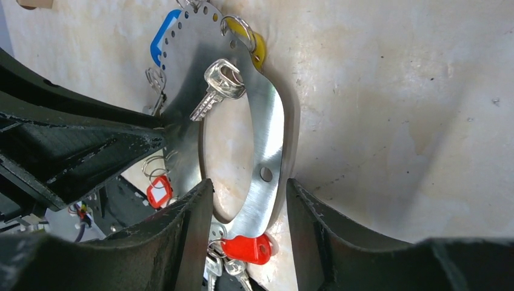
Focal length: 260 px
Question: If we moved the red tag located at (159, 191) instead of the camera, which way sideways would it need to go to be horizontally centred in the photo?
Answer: right

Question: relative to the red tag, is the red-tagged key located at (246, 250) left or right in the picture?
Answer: right

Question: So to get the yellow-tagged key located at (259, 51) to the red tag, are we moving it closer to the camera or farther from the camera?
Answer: farther

